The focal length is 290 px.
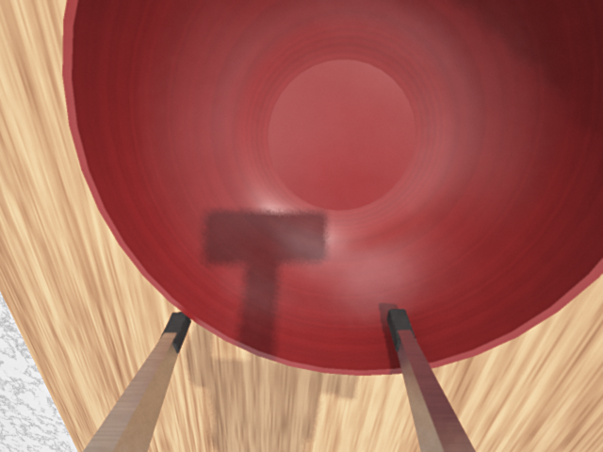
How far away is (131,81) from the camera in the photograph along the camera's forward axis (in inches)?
4.01

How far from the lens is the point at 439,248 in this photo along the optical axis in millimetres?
129

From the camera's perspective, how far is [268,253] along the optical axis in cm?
14.8

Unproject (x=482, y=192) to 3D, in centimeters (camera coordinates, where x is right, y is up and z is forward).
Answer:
(7.3, 1.3, 11.7)

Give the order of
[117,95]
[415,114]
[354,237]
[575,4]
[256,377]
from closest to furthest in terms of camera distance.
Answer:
[575,4] → [117,95] → [415,114] → [354,237] → [256,377]

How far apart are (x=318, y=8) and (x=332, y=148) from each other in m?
0.05

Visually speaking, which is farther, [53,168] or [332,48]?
[53,168]

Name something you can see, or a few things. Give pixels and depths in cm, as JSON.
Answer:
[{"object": "bowl", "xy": [346, 166], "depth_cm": 13.9}]

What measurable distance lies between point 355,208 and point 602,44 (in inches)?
3.77

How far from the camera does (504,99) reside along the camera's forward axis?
0.337ft

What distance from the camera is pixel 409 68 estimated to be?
11.7cm

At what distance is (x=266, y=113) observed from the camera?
135 mm

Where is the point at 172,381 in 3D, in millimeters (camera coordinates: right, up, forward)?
(-108, -131, 245)

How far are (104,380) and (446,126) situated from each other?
1.086 feet

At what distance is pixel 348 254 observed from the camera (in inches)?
5.84

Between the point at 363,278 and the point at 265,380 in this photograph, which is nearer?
the point at 363,278

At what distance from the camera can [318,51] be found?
0.12 metres

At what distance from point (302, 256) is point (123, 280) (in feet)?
0.45
